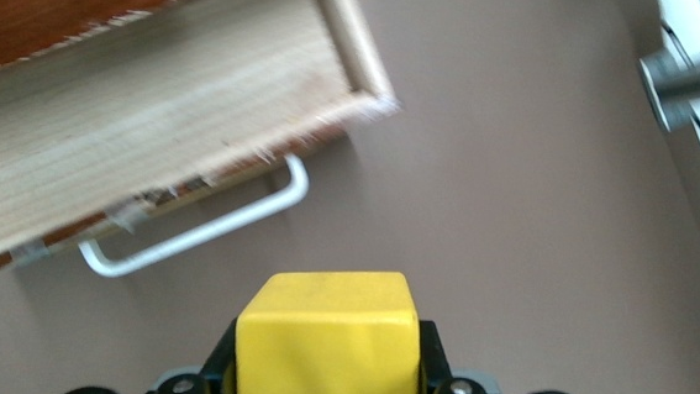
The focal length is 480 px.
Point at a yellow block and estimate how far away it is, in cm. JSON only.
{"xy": [329, 342], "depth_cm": 13.0}
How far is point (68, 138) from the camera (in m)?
0.367
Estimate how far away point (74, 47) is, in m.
0.367
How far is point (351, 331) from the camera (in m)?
0.130
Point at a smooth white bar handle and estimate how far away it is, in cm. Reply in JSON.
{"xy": [289, 195], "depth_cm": 35.6}
